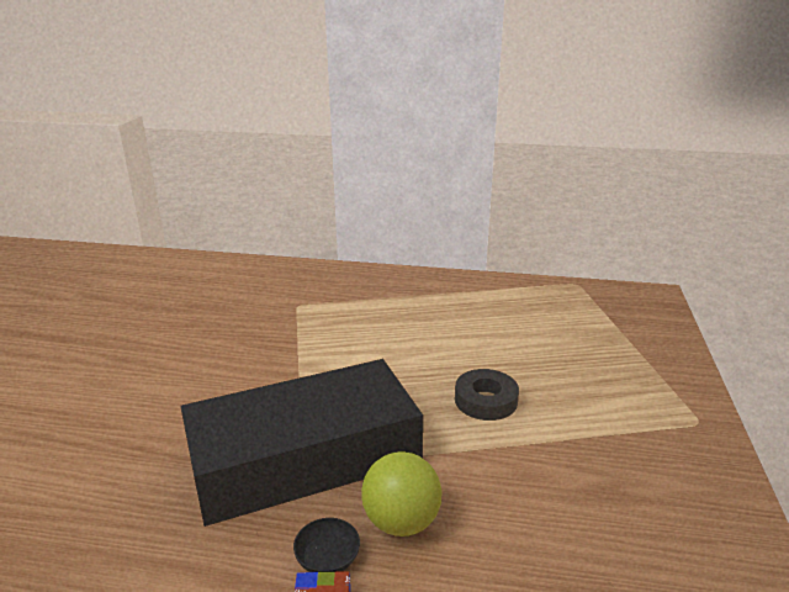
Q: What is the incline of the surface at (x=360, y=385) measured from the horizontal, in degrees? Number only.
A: 0
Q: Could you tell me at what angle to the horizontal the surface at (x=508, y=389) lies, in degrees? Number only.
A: 1
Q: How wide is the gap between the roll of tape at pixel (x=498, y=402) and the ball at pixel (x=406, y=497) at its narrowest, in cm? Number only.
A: 13
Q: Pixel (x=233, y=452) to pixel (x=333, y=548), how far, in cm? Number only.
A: 12
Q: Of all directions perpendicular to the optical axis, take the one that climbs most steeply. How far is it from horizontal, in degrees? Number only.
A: 62
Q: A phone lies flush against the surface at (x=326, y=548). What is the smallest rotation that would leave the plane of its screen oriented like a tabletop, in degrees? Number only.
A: 0
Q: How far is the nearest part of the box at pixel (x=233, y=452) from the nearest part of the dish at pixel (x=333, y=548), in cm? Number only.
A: 4
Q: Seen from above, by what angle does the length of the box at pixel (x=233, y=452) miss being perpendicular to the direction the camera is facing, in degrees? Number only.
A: 22
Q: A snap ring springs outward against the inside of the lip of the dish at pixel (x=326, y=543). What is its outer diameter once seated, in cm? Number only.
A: 5
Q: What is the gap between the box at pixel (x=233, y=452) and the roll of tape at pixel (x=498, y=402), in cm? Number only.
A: 7
